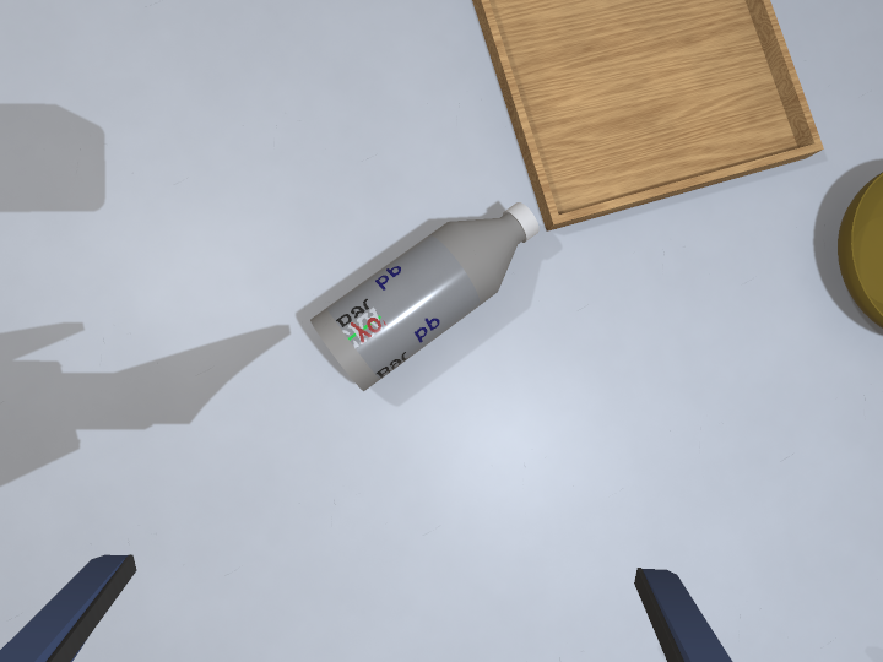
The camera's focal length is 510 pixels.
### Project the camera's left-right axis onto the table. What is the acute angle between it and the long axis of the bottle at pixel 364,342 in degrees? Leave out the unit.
37

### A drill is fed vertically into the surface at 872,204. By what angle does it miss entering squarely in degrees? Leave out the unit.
29

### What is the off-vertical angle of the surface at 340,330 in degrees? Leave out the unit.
72

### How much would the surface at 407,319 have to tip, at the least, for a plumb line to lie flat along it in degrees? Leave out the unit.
69

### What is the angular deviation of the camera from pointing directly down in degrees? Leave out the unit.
7

